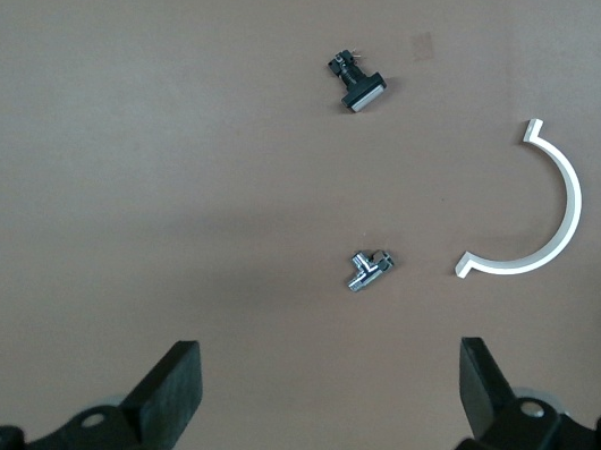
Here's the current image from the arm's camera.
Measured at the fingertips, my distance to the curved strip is 38.9 cm.
